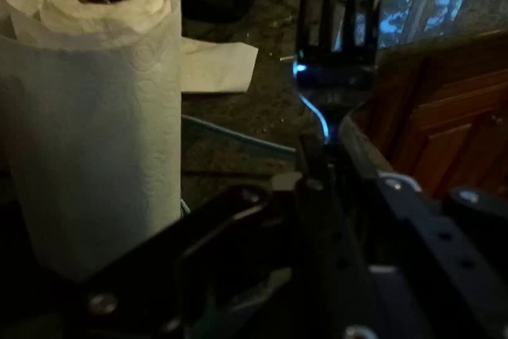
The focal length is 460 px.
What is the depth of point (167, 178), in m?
0.388
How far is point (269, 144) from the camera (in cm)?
59.1
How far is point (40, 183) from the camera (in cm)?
35.0
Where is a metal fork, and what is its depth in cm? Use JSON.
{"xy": [334, 61], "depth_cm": 15.1}
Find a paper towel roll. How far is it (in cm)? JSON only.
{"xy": [80, 60], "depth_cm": 26.8}
